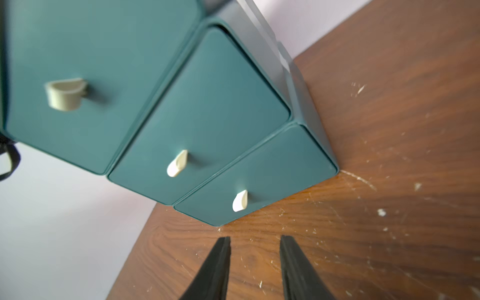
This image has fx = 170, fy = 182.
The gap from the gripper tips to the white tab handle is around 83 millimetres.
